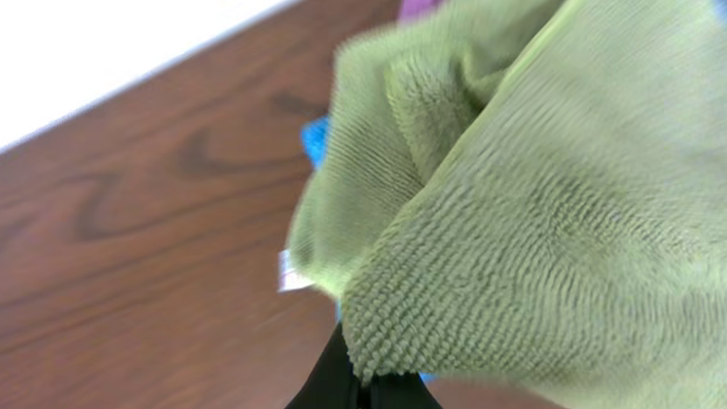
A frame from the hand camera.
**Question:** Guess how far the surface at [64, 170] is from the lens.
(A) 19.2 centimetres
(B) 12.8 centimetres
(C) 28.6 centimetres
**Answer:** C

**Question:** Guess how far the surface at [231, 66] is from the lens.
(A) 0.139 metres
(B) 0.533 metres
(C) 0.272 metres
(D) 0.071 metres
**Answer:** C

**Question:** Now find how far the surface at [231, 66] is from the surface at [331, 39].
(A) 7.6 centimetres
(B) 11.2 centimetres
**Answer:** A

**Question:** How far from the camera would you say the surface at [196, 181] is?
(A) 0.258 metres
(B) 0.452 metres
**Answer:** A

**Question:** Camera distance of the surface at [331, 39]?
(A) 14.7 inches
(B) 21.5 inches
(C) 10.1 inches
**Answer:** C

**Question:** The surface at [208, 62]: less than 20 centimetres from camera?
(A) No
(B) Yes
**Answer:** A

